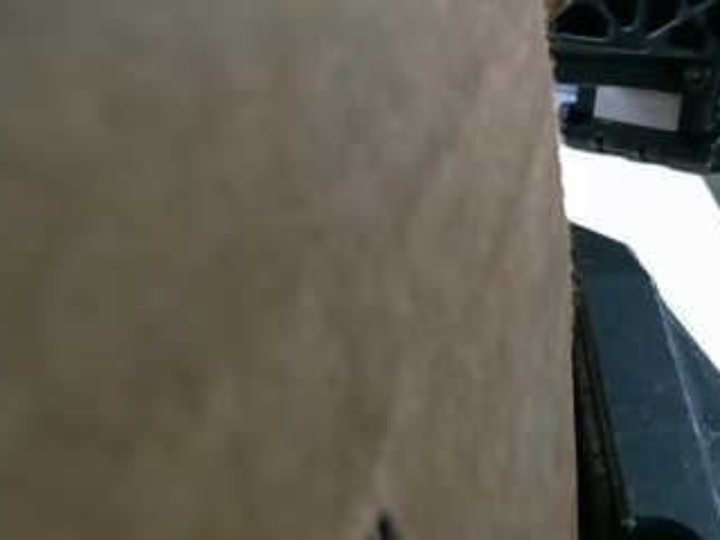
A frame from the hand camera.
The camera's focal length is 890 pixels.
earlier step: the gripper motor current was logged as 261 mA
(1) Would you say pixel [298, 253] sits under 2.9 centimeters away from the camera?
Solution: No
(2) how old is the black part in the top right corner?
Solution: can't tell from the photo
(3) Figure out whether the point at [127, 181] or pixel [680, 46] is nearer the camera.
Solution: The point at [127, 181]
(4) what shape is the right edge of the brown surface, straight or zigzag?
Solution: mostly straight
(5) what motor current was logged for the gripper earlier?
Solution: the gripper motor current was logged as 261 mA.
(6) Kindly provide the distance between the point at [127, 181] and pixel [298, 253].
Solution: 1.1 centimeters
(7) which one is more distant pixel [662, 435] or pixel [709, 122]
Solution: Pixel [709, 122]
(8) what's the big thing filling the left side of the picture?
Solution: a flat brown panel with a rough edge
